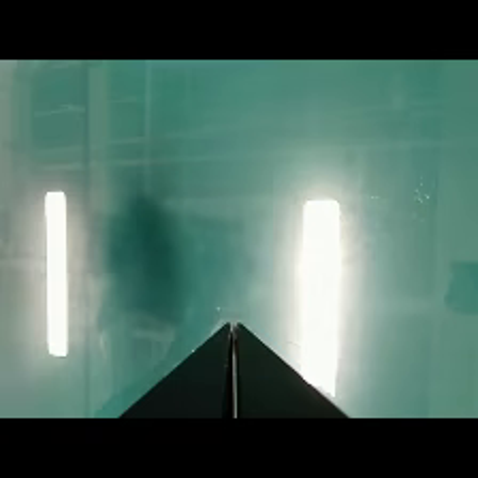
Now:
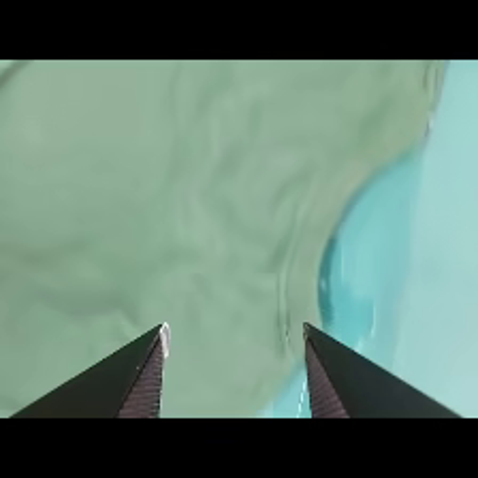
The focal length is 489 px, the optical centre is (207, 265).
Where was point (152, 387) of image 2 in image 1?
on the gripper
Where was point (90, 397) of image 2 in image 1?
on the gripper
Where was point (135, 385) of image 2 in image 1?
on the gripper
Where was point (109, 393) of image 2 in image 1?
on the gripper
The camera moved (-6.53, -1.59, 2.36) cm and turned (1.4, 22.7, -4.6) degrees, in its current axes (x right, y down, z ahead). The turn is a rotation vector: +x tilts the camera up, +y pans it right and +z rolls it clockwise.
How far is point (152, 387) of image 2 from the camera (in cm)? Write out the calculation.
Match in image 1: it moves with the camera, so can't triangulate
Depth ≈ 14.9 cm
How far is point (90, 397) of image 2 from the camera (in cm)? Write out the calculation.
Match in image 1: it moves with the camera, so can't triangulate
Depth ≈ 11.3 cm
